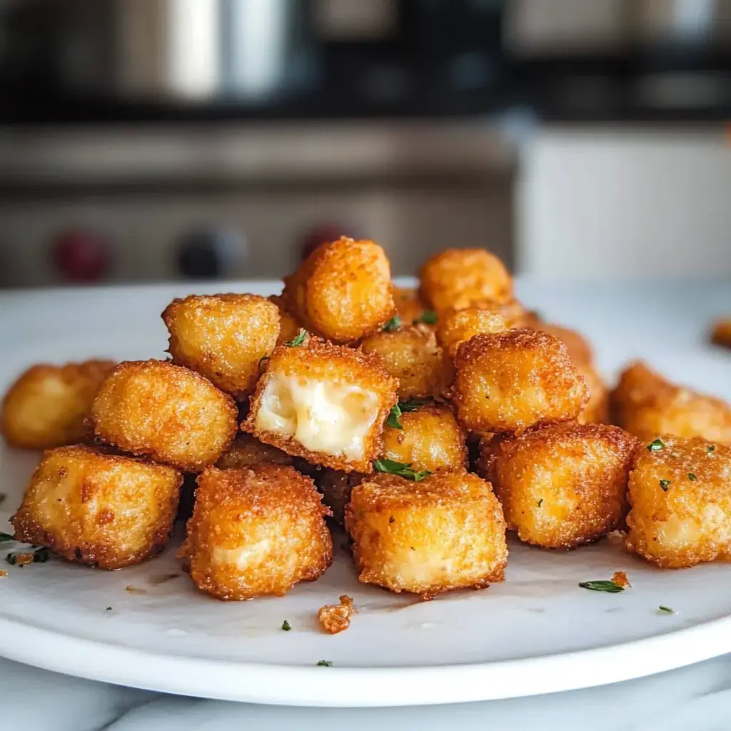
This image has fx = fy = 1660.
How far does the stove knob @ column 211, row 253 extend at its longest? roughly 0.05 meters
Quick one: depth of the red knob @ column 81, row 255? roughly 1.33 meters
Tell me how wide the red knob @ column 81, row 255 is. roughly 0.05 meters
